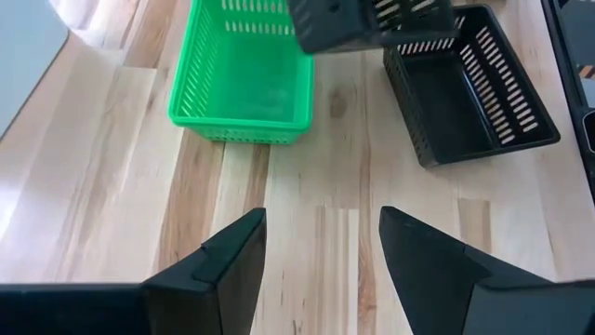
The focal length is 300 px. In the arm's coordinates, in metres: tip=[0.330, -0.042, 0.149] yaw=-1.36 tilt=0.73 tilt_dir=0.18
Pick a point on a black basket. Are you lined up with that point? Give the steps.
Black basket: at (476, 115)
Spot straight below the gripper: (307, 262)
Offset right in the picture ~ 0.182 m
Offset up in the picture ~ 0.146 m
Picture right, in the arm's axes = (cos(yaw), sin(yaw)) = (cos(-1.36), sin(-1.36)) = (0.209, -0.978)
Picture up, in the arm's axes = (-sin(yaw), cos(yaw)) = (0.978, 0.209)
Move = offset right * picture right + offset up * picture up = 0.182 * (0.209, -0.978) + 0.146 * (0.978, 0.209) = (0.181, -0.147) m
New position = tip + move = (0.330, -0.042) + (0.181, -0.147) = (0.511, -0.189) m
Length of the move = sqrt(0.181**2 + (-0.147)**2) = 0.233 m
Lined up (within 0.02 m)? 0.233 >= 0.02, so no
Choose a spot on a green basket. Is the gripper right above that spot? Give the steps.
Green basket: at (243, 93)
Spot straight below the gripper: (307, 262)
Offset right in the picture ~ -0.065 m
Offset up in the picture ~ 0.169 m
Picture right, in the arm's axes = (cos(yaw), sin(yaw)) = (cos(-1.36), sin(-1.36)) = (0.209, -0.978)
Picture up, in the arm's axes = (-sin(yaw), cos(yaw)) = (0.978, 0.209)
Move = offset right * picture right + offset up * picture up = -0.065 * (0.209, -0.978) + 0.169 * (0.978, 0.209) = (0.152, 0.099) m
New position = tip + move = (0.330, -0.042) + (0.152, 0.099) = (0.482, 0.057) m
Length of the move = sqrt(0.152**2 + 0.099**2) = 0.181 m
Lined up (within 0.02 m)? 0.181 >= 0.02, so no
